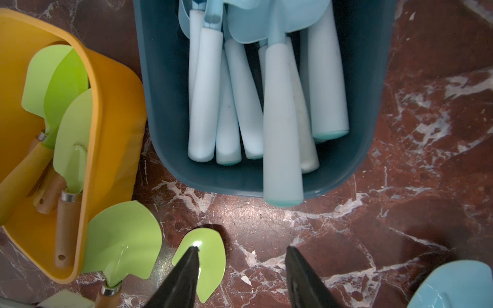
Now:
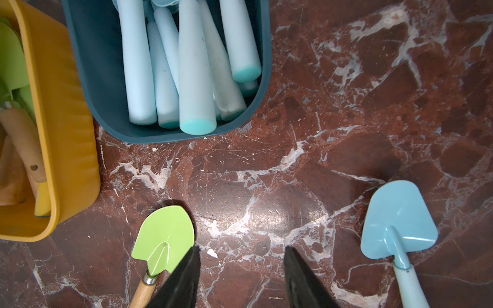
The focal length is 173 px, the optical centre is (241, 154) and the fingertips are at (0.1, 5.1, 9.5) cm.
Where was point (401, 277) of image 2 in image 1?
out of view
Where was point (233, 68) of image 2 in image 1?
[316, 125]
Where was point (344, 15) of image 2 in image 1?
[443, 67]
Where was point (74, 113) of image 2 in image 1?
[127, 134]
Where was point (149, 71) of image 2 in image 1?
[215, 110]
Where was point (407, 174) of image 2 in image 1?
[474, 246]
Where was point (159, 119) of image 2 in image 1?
[217, 157]
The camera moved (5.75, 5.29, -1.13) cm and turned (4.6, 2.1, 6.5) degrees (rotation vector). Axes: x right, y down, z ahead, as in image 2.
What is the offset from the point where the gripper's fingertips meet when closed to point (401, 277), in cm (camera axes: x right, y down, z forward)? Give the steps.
In image 1: out of view, so can't triangulate
Depth by eye ≈ 18.9 cm
Right of the camera ≈ 17.6 cm
Down from the camera ≈ 12.6 cm
From the fingertips = (right, down, depth) - fingertips = (17.6, 12.6, 18.9) - (0.1, 5.1, 9.5) = (17.5, 7.5, 9.4) cm
Would the fingertips close on that exact spot? no
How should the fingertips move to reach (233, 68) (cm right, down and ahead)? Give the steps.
In image 1: (316, 125)
Lens distortion: small
Corrected for the turn = (316, 125) rotated by (-4.6, -2.1, -6.5) degrees = (305, 132)
Disparity in x = 305 - 233 = 72 px
Pixels from centre = 305 - 241 = 64 px
Depth = (focal length * move right - pixels from centre * move ahead) / disparity = (173 * 5.75 - 64 * (-1.13)) / 72 = (994.75 - (-72.32)) / 72 = 1067.07 / 72 = 14.8 cm
Right of the camera ≈ -0.7 cm
Down from the camera ≈ -6.9 cm
From the fingertips = (right, down, depth) - fingertips = (-0.7, -6.9, 14.8) - (0.1, 5.1, 9.5) = (-0.8, -12.0, 5.3) cm
Would the fingertips close on that exact spot? no
